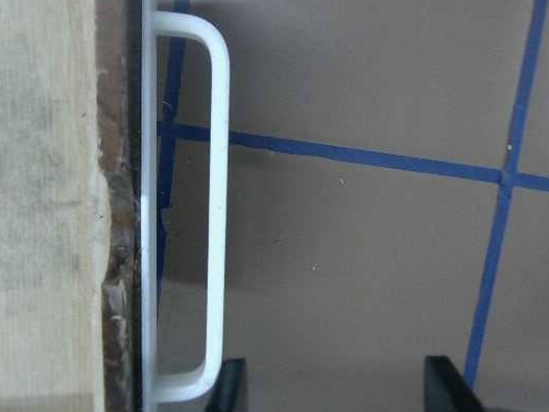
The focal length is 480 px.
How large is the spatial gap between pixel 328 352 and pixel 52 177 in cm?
22.5

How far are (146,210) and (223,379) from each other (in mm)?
80

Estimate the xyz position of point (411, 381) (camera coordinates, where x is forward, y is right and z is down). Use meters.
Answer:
(0.359, 0.103, 0.132)

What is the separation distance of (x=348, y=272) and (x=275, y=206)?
0.07 m

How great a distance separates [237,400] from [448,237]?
0.25 meters

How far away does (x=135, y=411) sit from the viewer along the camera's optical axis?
0.645 feet

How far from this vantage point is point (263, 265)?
1.148 feet

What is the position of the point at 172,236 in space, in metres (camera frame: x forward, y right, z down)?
(0.349, -0.072, 0.022)

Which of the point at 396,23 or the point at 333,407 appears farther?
the point at 333,407

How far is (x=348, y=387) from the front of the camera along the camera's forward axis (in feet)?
1.18

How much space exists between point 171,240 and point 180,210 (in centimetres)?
2.3

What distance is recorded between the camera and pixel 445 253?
0.34 m

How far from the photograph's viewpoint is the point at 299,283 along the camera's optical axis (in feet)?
1.15

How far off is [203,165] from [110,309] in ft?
0.56

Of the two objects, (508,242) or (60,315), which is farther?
(508,242)

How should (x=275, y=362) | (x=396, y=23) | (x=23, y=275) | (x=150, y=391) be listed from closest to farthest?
1. (x=150, y=391)
2. (x=23, y=275)
3. (x=396, y=23)
4. (x=275, y=362)

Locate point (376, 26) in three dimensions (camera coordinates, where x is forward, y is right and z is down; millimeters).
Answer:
(323, 69, -122)

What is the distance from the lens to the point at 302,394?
1.190 feet

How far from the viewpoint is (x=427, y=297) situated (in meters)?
0.35

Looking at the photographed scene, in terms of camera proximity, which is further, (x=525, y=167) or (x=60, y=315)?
(x=525, y=167)

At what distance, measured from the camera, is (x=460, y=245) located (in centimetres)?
34.3

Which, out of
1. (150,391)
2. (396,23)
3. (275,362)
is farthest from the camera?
(275,362)

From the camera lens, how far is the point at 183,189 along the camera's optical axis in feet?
1.13
